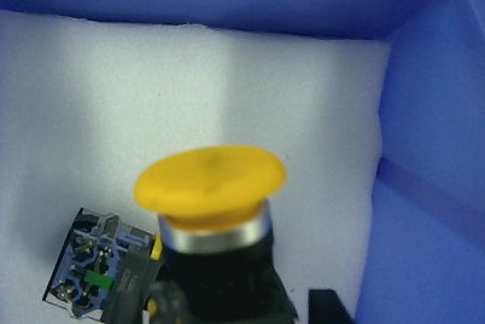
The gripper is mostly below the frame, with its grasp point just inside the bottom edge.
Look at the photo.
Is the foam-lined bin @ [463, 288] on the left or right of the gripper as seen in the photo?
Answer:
The answer is right.
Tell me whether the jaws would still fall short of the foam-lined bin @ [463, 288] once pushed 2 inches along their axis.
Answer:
nope
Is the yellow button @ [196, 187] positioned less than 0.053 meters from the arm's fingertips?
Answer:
yep
